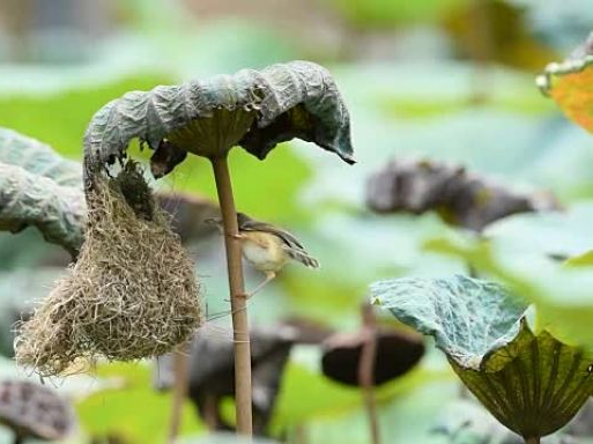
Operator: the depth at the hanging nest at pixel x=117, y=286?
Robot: About 2.03 metres
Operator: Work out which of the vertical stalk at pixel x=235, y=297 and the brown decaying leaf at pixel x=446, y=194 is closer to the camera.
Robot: The vertical stalk
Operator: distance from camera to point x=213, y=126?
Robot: About 2.02 metres
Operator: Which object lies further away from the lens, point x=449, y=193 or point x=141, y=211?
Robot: Point x=449, y=193
